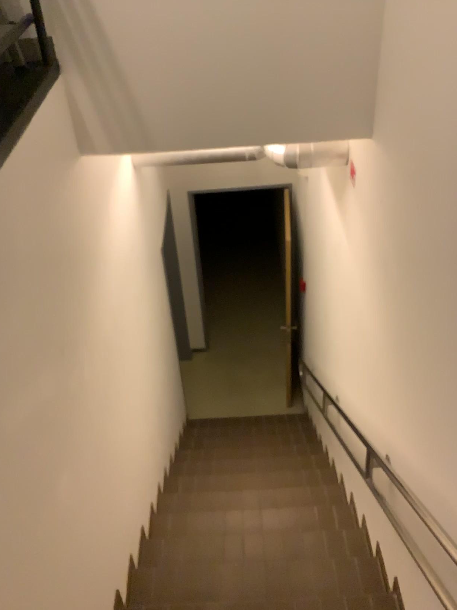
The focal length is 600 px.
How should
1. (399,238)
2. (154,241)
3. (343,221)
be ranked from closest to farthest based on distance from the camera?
(399,238), (343,221), (154,241)

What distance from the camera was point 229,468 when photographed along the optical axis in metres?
4.25

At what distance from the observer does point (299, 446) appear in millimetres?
4742

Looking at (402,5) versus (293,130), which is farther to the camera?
(293,130)

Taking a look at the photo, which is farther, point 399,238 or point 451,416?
point 399,238

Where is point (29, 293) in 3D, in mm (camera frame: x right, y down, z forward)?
(-580, -33, 1747)

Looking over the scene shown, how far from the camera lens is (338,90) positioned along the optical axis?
7.58ft

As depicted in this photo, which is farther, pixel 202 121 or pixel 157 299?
pixel 157 299

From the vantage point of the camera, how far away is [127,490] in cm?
291

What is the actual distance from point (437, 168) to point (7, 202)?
1.18 m

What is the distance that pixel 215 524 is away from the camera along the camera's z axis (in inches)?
130

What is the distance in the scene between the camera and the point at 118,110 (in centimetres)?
236

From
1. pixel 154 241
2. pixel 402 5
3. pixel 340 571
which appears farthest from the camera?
pixel 154 241

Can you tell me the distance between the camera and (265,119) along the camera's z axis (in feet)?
7.79

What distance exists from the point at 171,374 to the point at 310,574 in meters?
2.38

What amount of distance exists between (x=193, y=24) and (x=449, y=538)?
1906 mm

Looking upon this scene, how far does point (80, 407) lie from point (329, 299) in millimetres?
2129

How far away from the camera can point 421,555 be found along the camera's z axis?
6.80 ft

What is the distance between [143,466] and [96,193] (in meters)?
1.55

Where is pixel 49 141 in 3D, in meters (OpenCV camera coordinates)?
(-0.62, -0.57, 2.06)

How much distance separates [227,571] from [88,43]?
2.33 metres

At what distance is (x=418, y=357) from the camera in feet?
6.46

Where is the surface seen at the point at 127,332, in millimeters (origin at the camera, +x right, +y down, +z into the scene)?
(-550, 150, 3243)
